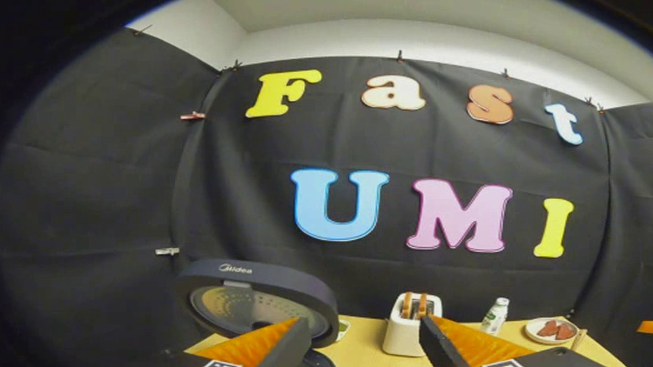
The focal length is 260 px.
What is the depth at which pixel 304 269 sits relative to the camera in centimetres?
83.9

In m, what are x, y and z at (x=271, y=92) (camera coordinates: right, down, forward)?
(-0.232, -0.420, 0.942)

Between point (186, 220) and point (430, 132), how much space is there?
103.8 centimetres

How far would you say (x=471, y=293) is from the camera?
0.655 meters

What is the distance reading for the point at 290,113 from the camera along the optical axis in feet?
2.998

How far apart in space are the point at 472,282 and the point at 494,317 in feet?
0.670

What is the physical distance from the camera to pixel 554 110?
2.067 ft

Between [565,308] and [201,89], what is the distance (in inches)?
72.82

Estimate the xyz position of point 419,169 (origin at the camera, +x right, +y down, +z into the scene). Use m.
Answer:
(0.306, -0.058, 0.792)

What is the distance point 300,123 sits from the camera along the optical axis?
0.903 metres

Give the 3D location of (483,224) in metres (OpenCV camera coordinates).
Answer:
(0.506, 0.139, 0.686)

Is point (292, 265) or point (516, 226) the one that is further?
point (292, 265)

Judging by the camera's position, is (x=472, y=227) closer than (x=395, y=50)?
Yes

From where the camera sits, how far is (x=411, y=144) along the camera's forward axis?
812 millimetres

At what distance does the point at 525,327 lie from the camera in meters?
0.482

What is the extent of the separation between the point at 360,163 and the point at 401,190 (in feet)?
0.570

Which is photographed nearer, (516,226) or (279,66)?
(516,226)

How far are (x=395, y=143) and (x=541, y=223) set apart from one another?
1.994ft

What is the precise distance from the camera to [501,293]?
0.610 metres

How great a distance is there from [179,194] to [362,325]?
91.7cm

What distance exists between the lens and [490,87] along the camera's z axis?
73.8 cm
